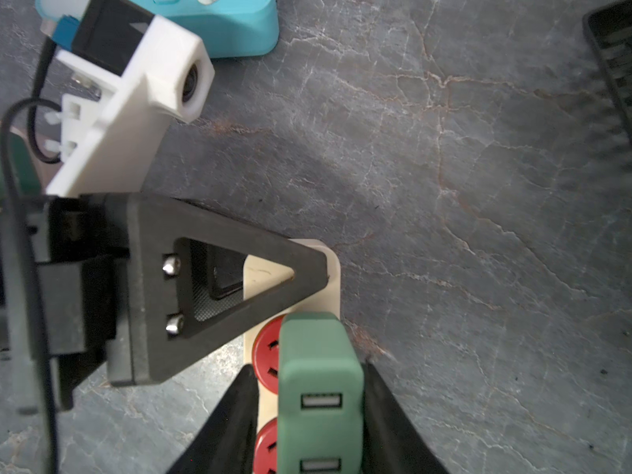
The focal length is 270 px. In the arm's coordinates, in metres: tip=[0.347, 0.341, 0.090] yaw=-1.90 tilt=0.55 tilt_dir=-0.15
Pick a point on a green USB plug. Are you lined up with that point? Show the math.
Green USB plug: at (317, 370)
Spot straight below the gripper: (305, 383)
Error right in the image ≈ 0.005 m
Error up in the image ≈ 0.009 m
Image right, in the arm's axes = (cos(yaw), sin(yaw)) = (cos(-1.90), sin(-1.90)) = (-0.323, -0.946)
Image up, in the arm's axes = (-sin(yaw), cos(yaw)) = (0.946, -0.323)
Move = error right × image right + error up × image up = 0.005 × (-0.323, -0.946) + 0.009 × (0.946, -0.323) = (0.007, -0.008) m
Goal = tip + move = (0.347, 0.341) + (0.007, -0.008) = (0.354, 0.333) m
Distance to move = √(0.007² + (-0.008)²) = 0.011 m
Lined up (within 0.02 m)? 0.011 < 0.02, so yes
